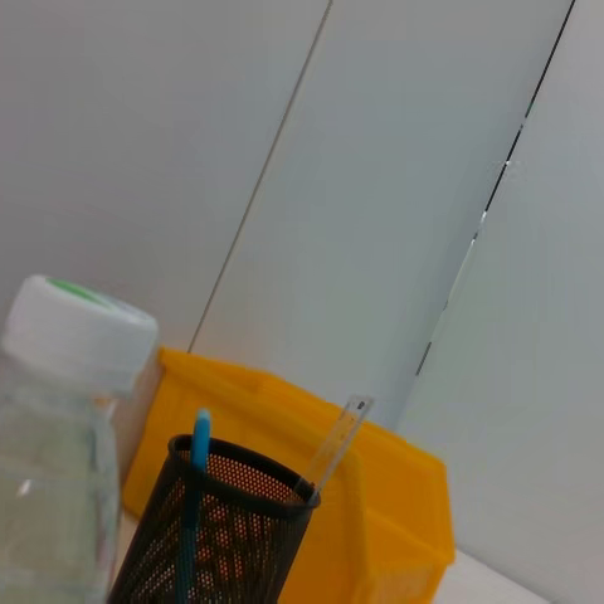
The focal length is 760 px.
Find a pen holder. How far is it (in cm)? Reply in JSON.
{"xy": [227, 534], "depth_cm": 34.8}
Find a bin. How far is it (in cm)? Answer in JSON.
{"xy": [394, 529], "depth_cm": 56.6}
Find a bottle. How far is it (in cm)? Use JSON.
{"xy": [30, 478], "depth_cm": 16.3}
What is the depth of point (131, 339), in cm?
16.8
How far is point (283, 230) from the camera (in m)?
0.63
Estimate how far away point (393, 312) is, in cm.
83.0
